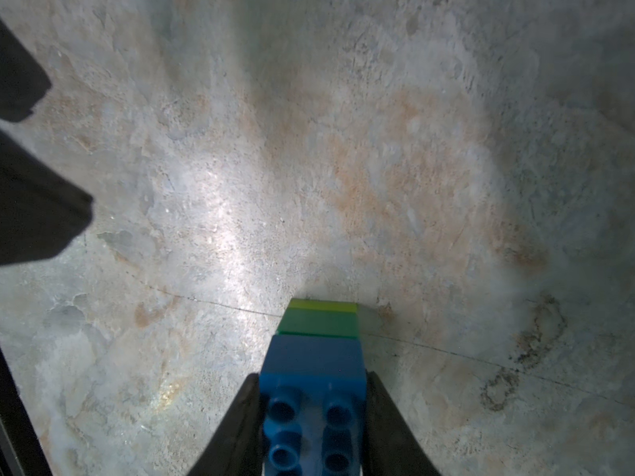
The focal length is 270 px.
Estimate the camera's range to the dark-green brick at (317,323). [cm] Return JSON.
Answer: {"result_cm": 10.9}
Work out how far the spot at (317,98) is from the camera's viewpoint. [cm] Return JSON.
Answer: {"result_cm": 10.6}
What's the camera depth reading for the spot at (195,190) (cm)? Return JSON.
Answer: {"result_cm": 11.7}
